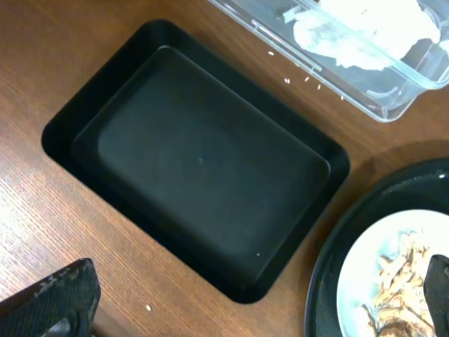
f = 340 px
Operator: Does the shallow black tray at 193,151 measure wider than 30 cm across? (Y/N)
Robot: N
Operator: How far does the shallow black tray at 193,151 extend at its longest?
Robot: roughly 27.8 cm
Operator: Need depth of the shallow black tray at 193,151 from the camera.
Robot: roughly 37.8 cm
